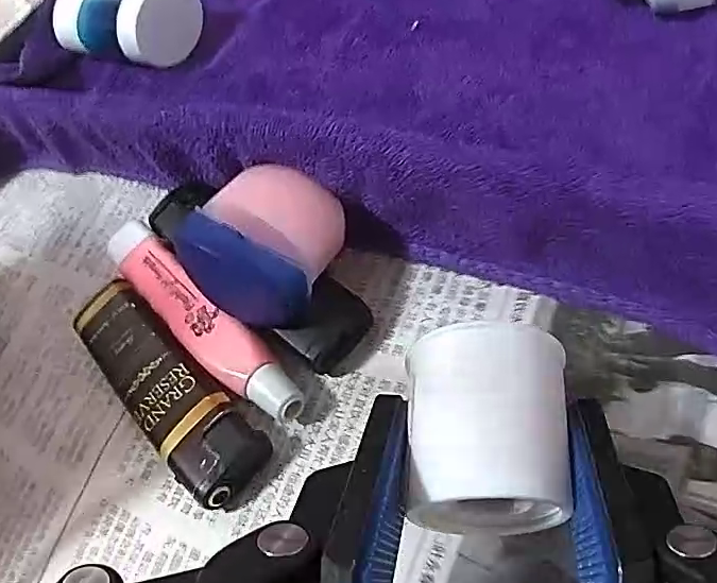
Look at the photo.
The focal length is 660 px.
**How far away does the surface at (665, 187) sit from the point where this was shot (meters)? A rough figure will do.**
0.11m

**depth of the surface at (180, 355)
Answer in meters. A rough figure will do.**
0.17m

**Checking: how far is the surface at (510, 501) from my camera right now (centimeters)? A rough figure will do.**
10cm

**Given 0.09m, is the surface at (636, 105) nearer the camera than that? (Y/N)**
N

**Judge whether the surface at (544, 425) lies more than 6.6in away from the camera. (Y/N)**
N

